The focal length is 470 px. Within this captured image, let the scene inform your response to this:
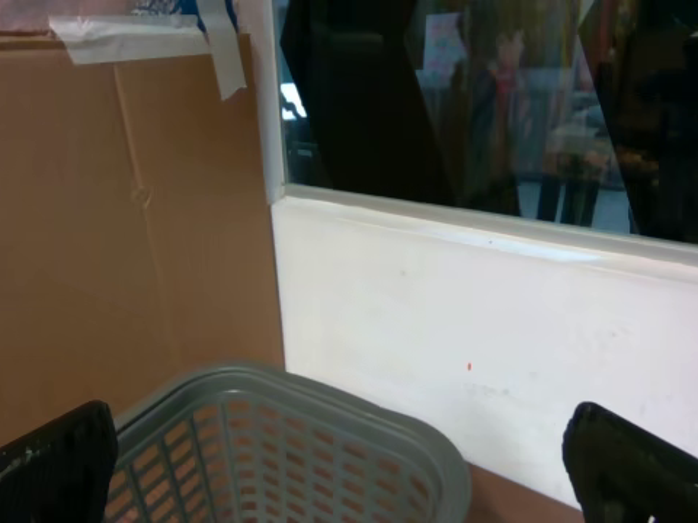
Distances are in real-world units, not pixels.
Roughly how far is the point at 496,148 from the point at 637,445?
0.57 m

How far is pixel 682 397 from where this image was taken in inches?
20.69

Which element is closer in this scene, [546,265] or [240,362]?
[240,362]

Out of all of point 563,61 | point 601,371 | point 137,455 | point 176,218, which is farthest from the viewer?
point 176,218

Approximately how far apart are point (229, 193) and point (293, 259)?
6.27 inches

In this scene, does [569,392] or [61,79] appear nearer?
[61,79]

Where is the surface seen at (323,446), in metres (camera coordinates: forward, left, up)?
(0.453, 0.025, -0.178)

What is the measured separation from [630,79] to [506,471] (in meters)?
0.54

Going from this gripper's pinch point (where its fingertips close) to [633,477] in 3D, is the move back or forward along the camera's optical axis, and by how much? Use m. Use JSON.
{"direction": "back", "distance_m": 0.021}

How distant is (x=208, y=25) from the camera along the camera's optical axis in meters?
0.60

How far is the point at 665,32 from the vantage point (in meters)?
0.47

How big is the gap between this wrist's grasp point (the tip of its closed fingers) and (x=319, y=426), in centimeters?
37.3

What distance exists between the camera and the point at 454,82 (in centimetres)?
59.7

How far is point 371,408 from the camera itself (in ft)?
1.39

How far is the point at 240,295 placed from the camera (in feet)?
2.47

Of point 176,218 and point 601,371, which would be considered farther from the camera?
point 176,218

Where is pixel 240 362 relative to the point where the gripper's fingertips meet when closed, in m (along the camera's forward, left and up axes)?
(0.394, 0.110, -0.071)

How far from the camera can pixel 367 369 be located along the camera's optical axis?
0.78m

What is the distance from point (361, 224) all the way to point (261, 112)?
0.757ft

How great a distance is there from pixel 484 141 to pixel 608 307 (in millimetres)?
245

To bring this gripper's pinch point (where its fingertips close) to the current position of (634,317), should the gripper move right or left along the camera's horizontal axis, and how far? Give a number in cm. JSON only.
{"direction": "right", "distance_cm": 31.8}

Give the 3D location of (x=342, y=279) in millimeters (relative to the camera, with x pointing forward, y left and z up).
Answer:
(742, 11, -29)

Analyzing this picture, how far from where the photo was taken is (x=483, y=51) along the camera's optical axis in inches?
22.30

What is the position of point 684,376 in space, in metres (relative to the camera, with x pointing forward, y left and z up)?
(0.518, -0.364, -0.126)

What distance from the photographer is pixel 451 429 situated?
2.368 ft

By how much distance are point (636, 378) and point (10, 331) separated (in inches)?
26.96

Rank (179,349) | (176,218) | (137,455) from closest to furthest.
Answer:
(137,455)
(176,218)
(179,349)
